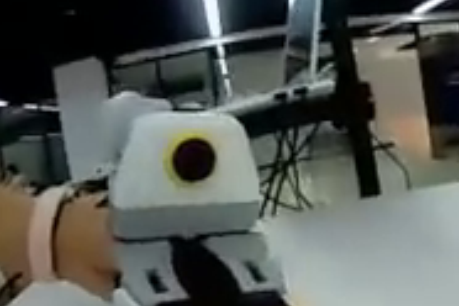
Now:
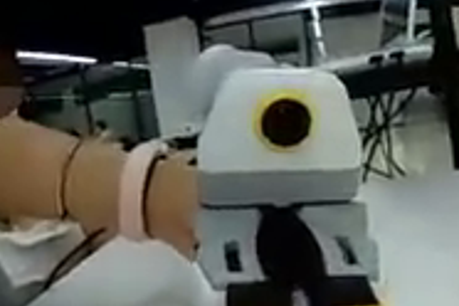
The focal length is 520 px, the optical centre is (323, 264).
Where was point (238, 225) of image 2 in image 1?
[153, 255]
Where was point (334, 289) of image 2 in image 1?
[251, 302]
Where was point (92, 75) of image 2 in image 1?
[3, 118]
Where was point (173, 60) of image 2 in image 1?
[83, 101]
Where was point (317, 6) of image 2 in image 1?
[222, 43]
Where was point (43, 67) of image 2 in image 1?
out of view
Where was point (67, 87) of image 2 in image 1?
out of view
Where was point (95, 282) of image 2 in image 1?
out of view
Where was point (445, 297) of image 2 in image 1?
out of view
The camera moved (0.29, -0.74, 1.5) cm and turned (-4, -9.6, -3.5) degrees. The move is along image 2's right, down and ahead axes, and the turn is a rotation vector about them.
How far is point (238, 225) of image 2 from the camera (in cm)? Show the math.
In image 1: (153, 255)
Lens distortion: too large to triangulate
Depth by eye ≈ 23.3 cm
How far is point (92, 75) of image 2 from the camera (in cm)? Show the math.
In image 1: (3, 118)
Lens distortion: too large to triangulate
Depth by eye ≈ 491.6 cm
